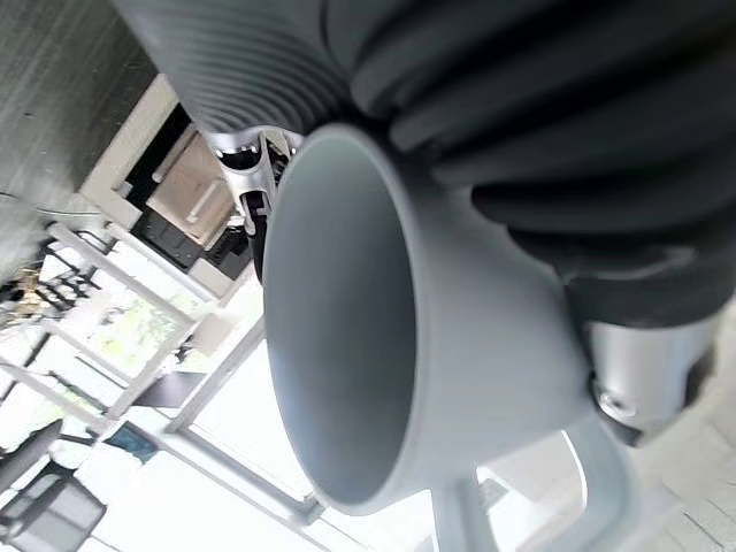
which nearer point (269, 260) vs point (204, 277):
Point (269, 260)
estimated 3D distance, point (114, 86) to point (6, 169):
43 cm
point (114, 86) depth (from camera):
121 cm
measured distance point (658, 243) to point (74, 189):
187 cm
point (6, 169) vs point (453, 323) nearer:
Point (453, 323)
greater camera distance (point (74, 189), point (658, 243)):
Point (74, 189)
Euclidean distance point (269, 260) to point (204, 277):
160 cm
